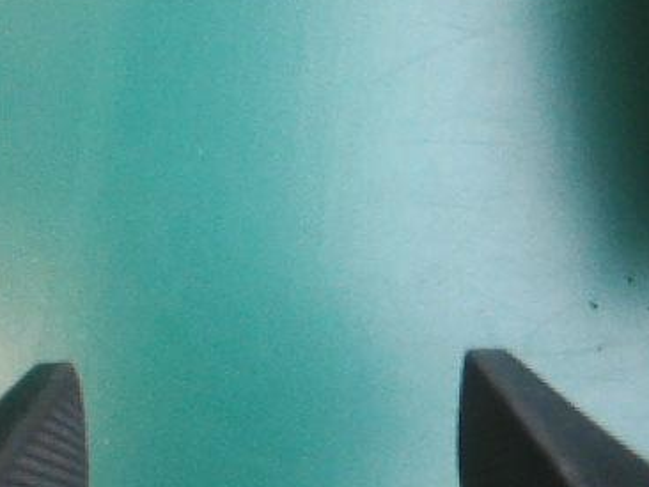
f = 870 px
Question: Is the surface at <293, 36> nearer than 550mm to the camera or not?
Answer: Yes

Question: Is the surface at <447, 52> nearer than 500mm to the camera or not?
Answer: Yes

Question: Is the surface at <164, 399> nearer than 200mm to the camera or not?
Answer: No

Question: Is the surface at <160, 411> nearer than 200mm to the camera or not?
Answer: No

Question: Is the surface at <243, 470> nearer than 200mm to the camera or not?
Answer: No

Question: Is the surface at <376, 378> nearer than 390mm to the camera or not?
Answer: Yes

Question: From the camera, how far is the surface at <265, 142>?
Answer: ~284mm

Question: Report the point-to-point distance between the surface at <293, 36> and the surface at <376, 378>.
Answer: ~114mm

